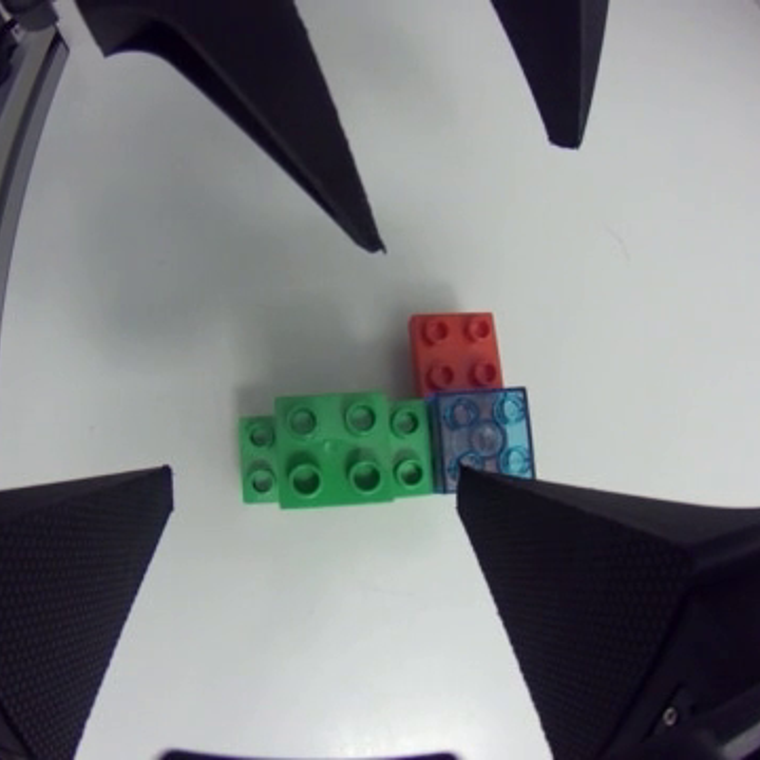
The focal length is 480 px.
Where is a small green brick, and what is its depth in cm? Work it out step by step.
Location: (258, 440)
Edges: (256, 416), (260, 500)
Size in pixels = √((260 - 256)² + (500 - 416)²) = 84 px
Actual size ≈ 3.0 cm
Depth = focal length · actual size / size in pixels = 480 · 3.0 / 84 = 17.1 cm
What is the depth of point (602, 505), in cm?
6.3
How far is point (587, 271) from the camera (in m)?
0.207
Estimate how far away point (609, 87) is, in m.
0.243
